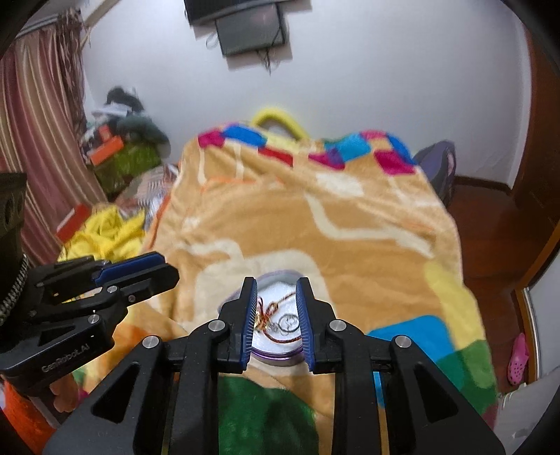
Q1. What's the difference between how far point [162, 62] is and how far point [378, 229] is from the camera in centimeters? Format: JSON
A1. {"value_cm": 75.6}

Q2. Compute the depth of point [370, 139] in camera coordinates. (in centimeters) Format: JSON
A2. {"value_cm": 58.5}

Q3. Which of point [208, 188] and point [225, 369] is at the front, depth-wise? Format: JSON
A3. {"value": "point [225, 369]"}

